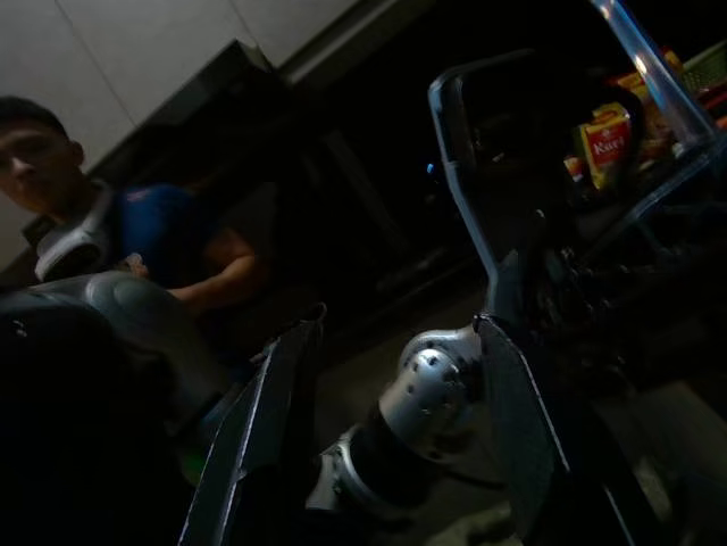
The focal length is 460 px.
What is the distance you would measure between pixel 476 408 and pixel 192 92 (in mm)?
920

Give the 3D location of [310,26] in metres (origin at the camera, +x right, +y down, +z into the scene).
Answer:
(-0.110, -0.495, 0.954)

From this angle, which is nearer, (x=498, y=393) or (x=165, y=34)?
(x=498, y=393)

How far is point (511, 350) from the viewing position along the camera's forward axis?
0.09 metres

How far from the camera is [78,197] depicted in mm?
922

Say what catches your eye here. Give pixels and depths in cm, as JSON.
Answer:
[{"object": "person", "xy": [115, 226], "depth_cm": 92.3}]

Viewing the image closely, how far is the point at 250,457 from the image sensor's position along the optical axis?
0.07 metres

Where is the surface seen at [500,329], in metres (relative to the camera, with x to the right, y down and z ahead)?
(0.029, 0.014, 0.098)

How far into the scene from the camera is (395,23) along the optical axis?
105.3cm

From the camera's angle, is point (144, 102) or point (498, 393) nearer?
point (498, 393)

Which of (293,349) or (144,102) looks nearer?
(293,349)

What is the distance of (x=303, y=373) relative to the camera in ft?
0.29

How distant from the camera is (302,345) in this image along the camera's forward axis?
0.09 meters

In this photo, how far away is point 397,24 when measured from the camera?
1.06 meters

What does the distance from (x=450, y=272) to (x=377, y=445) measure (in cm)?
63.1

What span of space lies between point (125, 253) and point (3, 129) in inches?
12.20

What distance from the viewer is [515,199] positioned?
0.550 ft

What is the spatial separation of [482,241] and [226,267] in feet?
2.83
